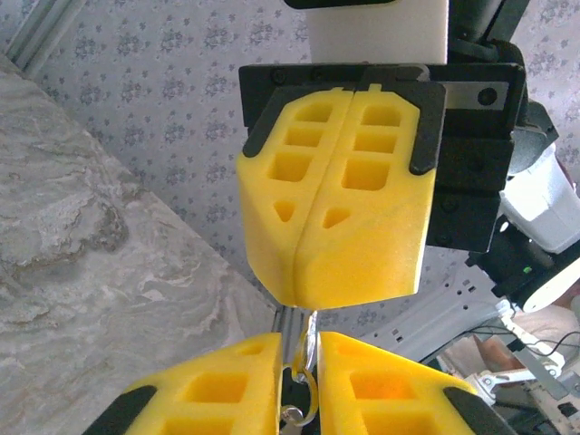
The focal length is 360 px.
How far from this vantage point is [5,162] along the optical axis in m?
0.459

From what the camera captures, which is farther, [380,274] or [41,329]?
[41,329]

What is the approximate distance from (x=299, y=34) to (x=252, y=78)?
602 mm

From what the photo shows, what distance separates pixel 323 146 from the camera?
0.092 m

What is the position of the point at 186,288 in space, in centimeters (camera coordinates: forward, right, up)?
(55.6, -16.9, -11.1)

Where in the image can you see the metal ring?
[304, 367]

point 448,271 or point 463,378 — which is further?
point 463,378

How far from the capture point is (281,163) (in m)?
0.093

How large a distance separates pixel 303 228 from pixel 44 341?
1.223ft

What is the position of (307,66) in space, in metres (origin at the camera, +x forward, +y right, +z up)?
(0.128, 0.005, 0.055)

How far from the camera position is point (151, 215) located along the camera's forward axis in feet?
2.071

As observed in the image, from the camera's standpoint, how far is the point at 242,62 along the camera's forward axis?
0.682 metres

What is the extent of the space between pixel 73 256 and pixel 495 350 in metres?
1.306

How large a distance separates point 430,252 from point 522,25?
44.4 centimetres

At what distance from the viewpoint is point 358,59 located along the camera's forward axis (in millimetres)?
131

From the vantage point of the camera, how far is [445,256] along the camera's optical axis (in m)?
0.756

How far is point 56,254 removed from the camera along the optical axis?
41.6cm
